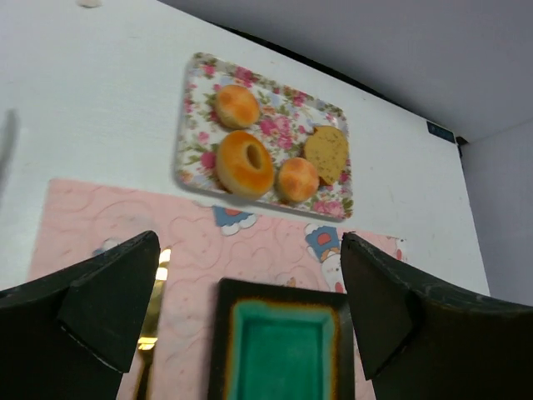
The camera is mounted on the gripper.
[INFO] range to the floral tray near (291,112): 21.7 inches.
[INFO] the floral tray near (291,112) left/right of gripper: Right.
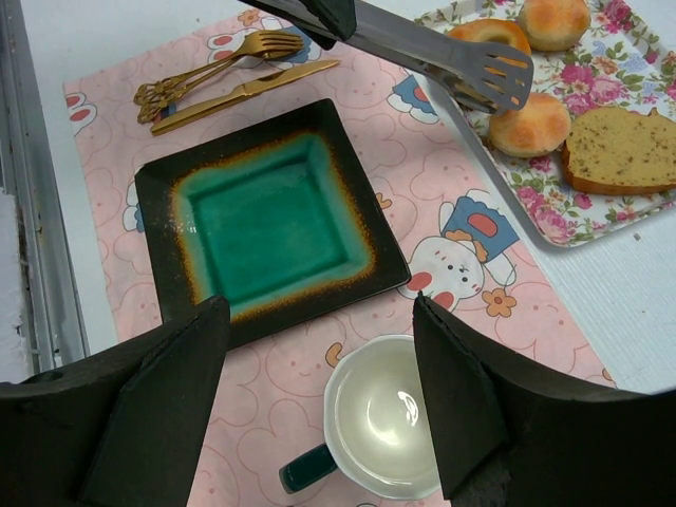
[INFO] range to the mug: 12.1 inches.
[INFO] the mug left/right of gripper: Right.
